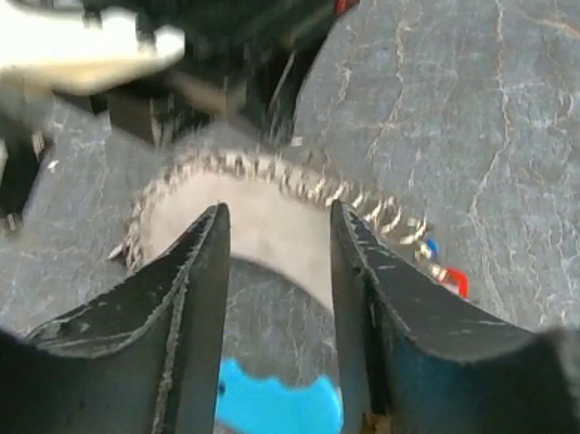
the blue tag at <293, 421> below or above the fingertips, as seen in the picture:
below
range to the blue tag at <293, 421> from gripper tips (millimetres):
152
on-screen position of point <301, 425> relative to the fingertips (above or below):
below
